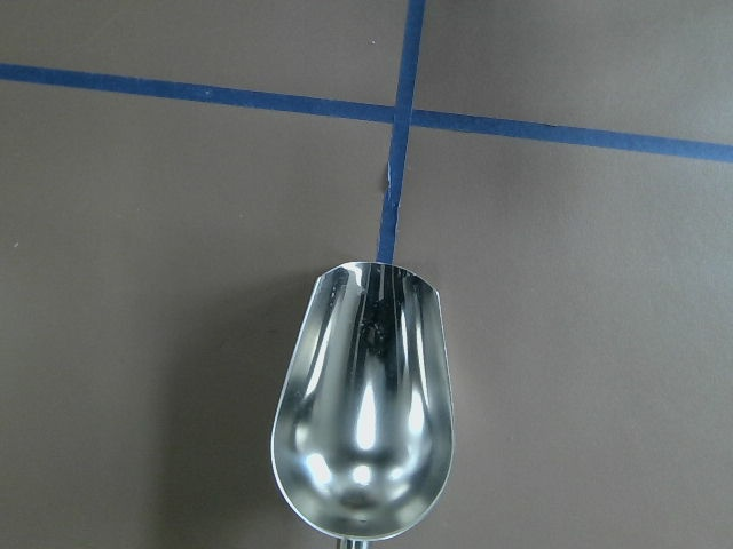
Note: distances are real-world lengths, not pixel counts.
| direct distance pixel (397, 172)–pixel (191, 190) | 12.5 centimeters |
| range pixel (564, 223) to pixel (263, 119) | 19.0 centimeters |
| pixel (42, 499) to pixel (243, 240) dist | 20.2 centimeters |
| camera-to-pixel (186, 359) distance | 32.2 centimeters |
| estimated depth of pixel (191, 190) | 32.0 centimeters |
